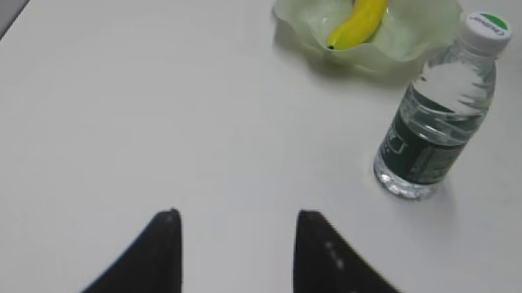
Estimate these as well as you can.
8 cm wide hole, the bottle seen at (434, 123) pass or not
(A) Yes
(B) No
(A) Yes
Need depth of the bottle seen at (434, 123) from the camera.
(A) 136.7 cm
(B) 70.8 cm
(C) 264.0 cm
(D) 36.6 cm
(D) 36.6 cm
